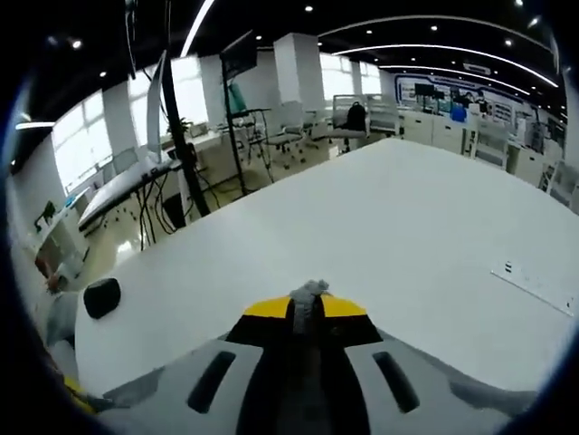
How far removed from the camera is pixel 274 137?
2.716 m

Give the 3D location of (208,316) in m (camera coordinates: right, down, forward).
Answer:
(-0.100, 0.116, 0.170)

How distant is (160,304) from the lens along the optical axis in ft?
0.583

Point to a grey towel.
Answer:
(308, 291)

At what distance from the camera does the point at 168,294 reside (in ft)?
0.634

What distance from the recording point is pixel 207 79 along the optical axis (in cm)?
313.6

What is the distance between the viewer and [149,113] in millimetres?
357

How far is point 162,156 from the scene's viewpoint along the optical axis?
1.057ft

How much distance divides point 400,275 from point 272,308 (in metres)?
0.163

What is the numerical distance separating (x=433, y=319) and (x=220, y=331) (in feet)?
0.709

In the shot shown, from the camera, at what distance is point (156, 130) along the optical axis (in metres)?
0.289

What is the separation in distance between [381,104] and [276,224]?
2.575m

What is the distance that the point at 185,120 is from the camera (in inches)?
86.61

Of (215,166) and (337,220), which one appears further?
(215,166)

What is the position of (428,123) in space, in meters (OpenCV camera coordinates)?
(1.577, -1.070, 1.774)

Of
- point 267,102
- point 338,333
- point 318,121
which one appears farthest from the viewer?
point 267,102

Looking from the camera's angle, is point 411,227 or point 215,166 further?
point 215,166

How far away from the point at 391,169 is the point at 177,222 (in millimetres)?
1799
